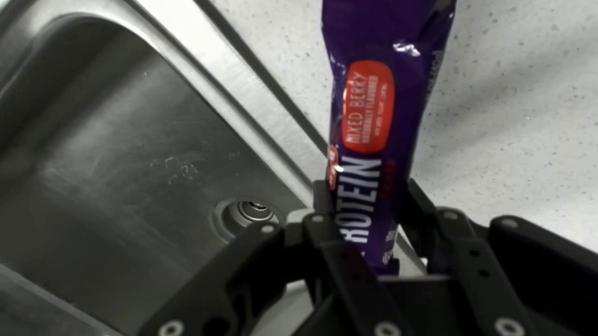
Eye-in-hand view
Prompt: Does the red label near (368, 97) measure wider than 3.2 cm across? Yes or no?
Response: no

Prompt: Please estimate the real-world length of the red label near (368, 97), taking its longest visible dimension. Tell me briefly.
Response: around 3.5 cm

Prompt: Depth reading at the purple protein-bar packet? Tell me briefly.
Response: It's about 11.3 cm away.

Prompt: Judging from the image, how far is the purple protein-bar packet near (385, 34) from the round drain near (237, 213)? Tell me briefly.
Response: It comes to 44.0 cm.

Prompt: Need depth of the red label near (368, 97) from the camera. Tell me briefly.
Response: The red label near (368, 97) sits about 12.3 cm away.

